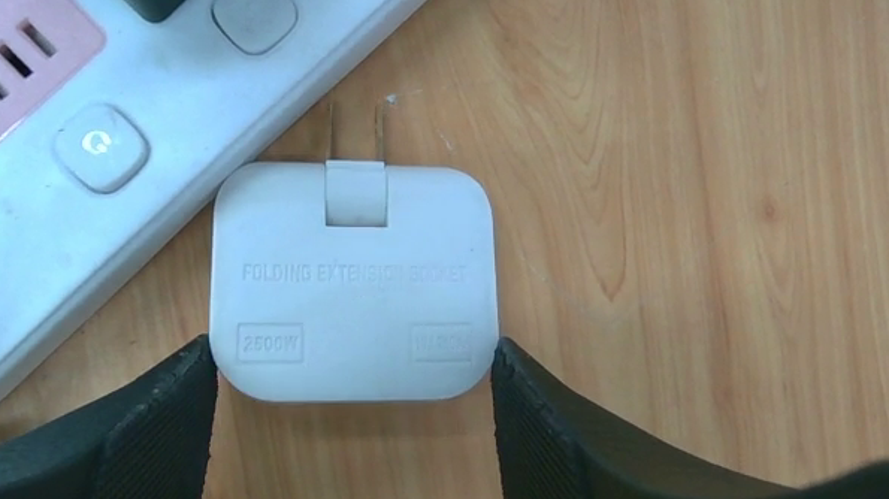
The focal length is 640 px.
(1) If x increases rightward in the image, is the image x of the white power strip minus the image x of the white adapter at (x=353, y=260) positive or negative?
(A) positive
(B) negative
Solution: B
(2) Which way should I push the white adapter to get it closer to the white power strip: right or left, from the camera's view?
(A) left
(B) right
Solution: A
